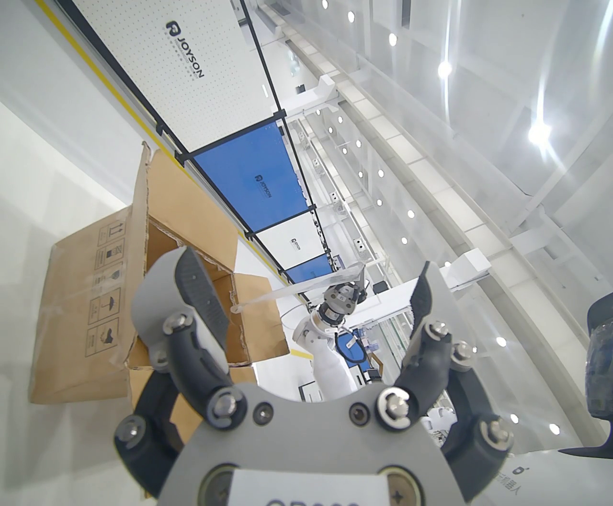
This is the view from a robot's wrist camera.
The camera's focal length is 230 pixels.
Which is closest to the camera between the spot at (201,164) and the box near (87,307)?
the box near (87,307)
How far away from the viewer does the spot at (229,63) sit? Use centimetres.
174.6 cm
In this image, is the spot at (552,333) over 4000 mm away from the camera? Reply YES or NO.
YES
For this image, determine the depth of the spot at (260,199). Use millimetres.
3009 mm
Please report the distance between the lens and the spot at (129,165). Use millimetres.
1504 mm
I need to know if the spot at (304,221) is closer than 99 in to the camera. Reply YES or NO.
NO
